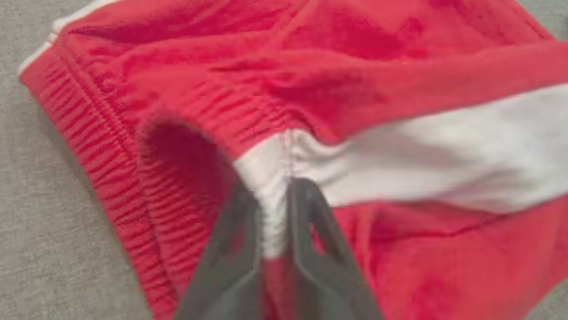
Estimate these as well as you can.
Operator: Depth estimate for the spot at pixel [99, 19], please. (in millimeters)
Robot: I'd say 144 mm.
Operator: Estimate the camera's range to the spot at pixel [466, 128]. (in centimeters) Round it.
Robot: Close to 12 cm.
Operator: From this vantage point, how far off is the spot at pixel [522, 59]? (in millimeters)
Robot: Close to 127 mm.
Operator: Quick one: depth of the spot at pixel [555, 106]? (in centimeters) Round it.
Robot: 13 cm, roughly.
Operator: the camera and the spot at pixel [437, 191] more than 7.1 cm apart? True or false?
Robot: True.
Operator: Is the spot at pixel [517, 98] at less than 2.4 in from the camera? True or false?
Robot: False.
